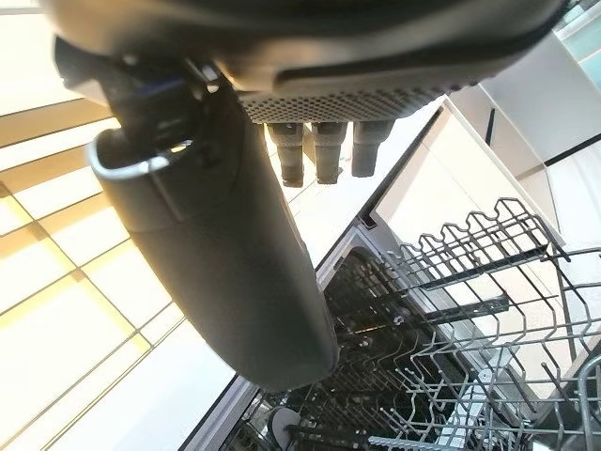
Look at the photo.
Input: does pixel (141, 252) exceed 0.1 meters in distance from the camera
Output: No
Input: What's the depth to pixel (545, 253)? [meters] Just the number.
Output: 0.367
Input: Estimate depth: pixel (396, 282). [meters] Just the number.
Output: 0.550
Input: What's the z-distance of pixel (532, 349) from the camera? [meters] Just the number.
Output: 0.462
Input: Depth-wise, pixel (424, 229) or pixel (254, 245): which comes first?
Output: pixel (254, 245)
